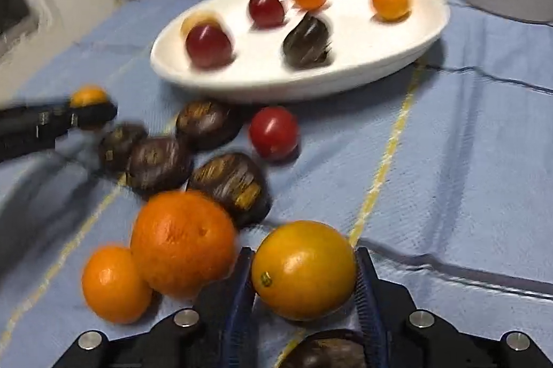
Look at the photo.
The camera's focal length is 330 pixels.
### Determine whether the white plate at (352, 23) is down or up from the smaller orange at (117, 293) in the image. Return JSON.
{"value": "up"}

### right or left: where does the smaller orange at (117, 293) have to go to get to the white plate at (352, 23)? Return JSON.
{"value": "right"}

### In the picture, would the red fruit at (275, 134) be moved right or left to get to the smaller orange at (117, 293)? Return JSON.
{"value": "left"}

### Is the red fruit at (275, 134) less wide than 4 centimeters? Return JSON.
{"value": true}

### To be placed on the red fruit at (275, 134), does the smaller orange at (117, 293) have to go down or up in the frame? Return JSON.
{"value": "up"}

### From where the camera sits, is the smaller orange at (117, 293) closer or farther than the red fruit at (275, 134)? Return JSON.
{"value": "closer"}

